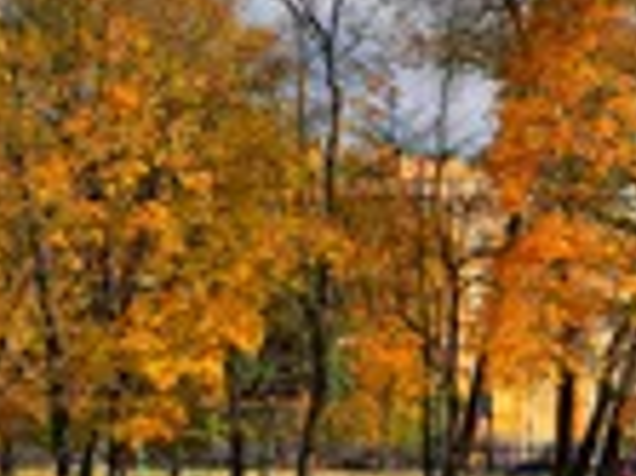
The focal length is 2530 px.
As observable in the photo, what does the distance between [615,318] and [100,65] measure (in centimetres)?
1204

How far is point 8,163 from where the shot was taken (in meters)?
50.6

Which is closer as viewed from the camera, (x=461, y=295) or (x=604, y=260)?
(x=604, y=260)

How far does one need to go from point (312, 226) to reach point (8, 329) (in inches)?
246

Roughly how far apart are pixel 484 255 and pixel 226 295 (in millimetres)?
5045

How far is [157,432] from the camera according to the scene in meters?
48.3

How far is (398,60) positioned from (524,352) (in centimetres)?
1106

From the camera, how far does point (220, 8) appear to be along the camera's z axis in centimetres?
5466

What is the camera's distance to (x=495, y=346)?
43777 millimetres

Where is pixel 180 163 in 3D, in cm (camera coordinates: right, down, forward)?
(-262, -144, 4941)

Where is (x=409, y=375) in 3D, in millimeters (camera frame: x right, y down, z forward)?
(1804, 2680, 49475)

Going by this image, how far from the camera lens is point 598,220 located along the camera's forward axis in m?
44.8

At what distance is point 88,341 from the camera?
4880cm

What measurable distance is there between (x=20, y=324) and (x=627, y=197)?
41.9ft

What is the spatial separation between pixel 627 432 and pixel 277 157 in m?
9.61

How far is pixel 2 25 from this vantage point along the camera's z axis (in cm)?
5424

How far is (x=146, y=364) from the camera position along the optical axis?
157ft

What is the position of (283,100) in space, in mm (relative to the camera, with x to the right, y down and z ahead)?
(-736, -3067, 56772)

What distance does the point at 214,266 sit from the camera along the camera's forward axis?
4984 centimetres
